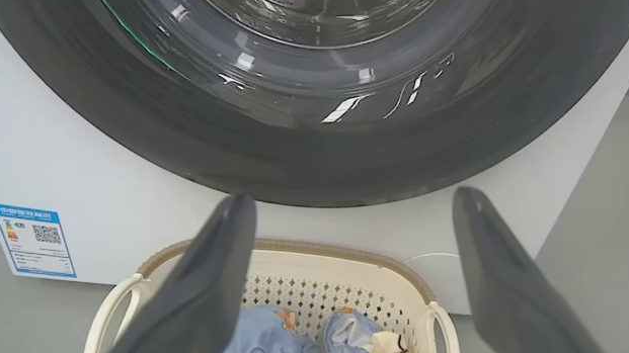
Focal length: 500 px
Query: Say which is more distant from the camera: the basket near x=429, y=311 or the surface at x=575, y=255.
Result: the surface at x=575, y=255
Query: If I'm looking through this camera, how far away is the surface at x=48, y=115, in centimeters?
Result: approx. 44.6 cm
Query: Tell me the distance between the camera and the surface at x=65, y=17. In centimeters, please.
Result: approx. 36.3 cm
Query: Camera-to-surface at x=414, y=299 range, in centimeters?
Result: approx. 50.3 cm
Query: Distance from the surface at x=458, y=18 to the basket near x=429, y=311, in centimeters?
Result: approx. 27.3 cm
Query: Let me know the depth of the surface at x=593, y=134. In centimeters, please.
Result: approx. 42.8 cm
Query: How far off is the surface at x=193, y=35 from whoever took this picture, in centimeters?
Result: approx. 40.1 cm
